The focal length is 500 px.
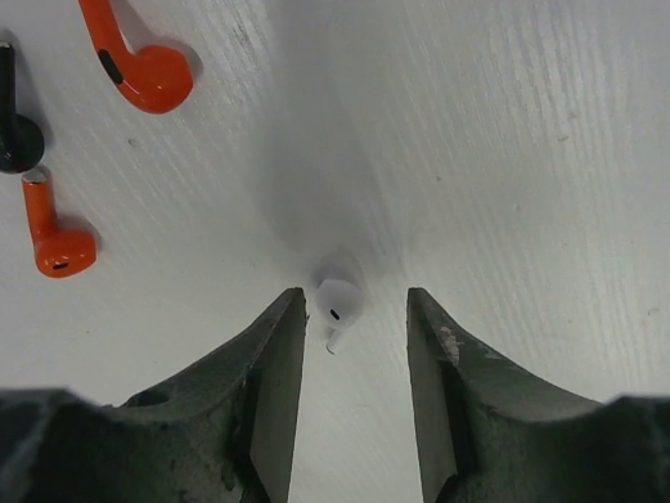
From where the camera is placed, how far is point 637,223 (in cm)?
14.2

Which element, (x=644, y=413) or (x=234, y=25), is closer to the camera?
(x=644, y=413)

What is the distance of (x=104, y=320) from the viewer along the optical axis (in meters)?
0.18

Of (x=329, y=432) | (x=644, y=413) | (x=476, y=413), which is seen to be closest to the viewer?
(x=644, y=413)

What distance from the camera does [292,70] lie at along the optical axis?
122 millimetres

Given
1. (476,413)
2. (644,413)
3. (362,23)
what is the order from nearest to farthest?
(644,413)
(476,413)
(362,23)

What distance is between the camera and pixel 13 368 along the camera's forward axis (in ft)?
0.66

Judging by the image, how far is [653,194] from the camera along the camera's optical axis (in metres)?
0.14

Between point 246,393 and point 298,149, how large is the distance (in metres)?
0.07

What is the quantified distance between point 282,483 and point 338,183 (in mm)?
76

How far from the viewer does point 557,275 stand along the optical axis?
0.16m

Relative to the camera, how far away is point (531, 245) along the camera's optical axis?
0.489ft

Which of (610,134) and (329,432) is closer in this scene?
(610,134)

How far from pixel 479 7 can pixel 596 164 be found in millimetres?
54

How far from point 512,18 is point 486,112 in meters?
0.02

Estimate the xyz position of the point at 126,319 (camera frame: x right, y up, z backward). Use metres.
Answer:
(-0.072, -0.024, -0.179)

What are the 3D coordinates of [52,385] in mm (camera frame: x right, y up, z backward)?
(-112, -53, -205)

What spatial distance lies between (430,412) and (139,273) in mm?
109

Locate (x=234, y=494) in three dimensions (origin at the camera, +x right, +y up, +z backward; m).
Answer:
(-0.013, -0.032, -0.069)

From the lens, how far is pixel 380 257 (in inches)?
6.13

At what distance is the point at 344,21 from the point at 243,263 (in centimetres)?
7.9

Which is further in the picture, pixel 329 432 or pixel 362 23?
pixel 329 432

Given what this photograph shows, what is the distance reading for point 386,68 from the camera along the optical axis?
0.393 feet
